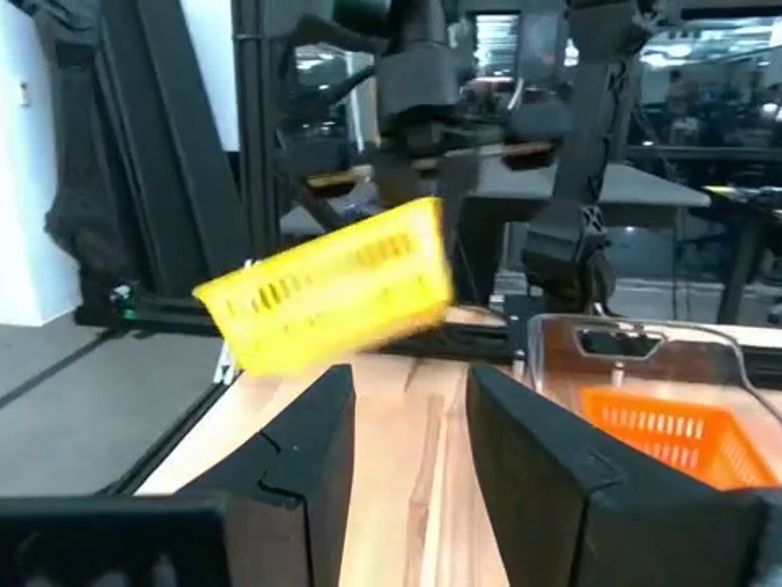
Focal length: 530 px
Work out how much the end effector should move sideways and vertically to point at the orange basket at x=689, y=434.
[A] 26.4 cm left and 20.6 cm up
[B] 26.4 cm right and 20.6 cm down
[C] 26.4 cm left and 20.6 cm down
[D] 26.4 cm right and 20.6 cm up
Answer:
B
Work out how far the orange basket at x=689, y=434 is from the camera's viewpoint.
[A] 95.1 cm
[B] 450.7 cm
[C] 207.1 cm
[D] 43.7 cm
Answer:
D
